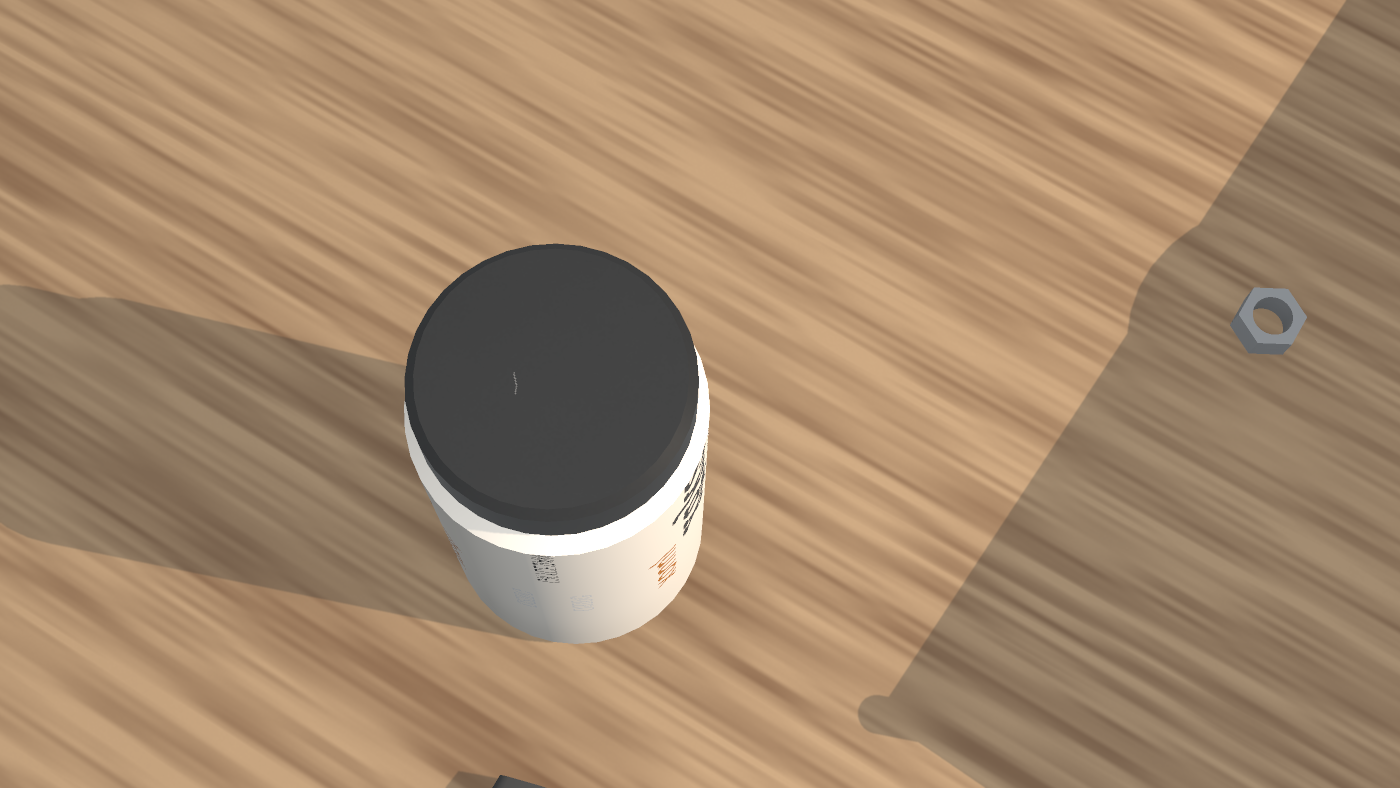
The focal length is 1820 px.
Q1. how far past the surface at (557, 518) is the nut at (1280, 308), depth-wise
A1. Around 14.0 cm deeper.

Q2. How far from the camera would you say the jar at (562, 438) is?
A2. Its depth is about 35.9 cm.

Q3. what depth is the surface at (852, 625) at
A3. Depth: 47.1 cm.

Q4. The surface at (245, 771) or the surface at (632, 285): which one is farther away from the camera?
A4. It would be the surface at (245, 771).

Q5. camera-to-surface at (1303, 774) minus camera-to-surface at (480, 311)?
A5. It's 9.3 cm farther away.

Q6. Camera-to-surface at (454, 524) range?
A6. 37.9 cm.

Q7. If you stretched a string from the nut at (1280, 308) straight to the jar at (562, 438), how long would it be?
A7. Estimated: 23.2 cm.

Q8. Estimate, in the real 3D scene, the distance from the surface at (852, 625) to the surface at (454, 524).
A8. Best guess: 13.3 cm.

